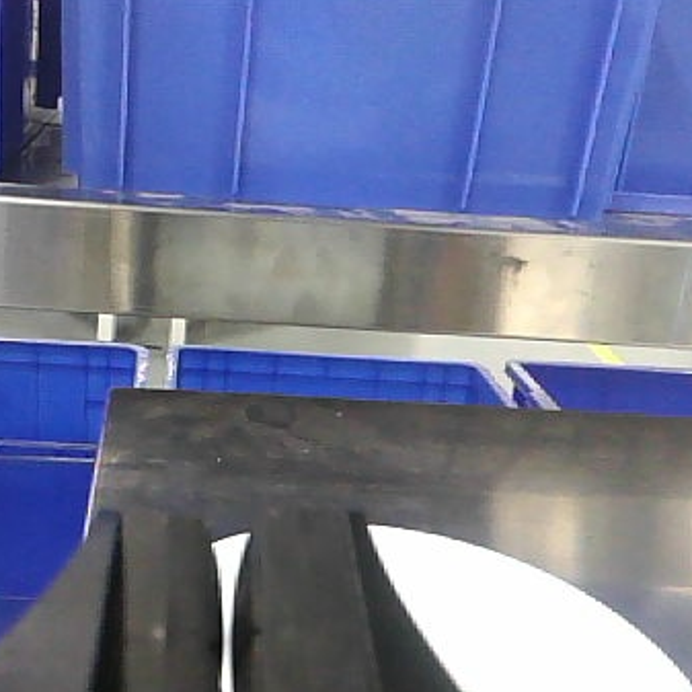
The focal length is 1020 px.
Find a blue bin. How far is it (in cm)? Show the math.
Location: (393, 60)
Edges: (67, 45), (644, 68)
Size in the image = √((644 − 67)² + (68 − 45)²) = 577 px
True size ≈ 30.3 cm
Depth = focal length × true size ÷ size in the image = 1020 × 30.3 ÷ 577 = 53.6 cm
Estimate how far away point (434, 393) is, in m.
1.163
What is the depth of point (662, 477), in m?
0.511
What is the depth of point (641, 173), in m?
0.613
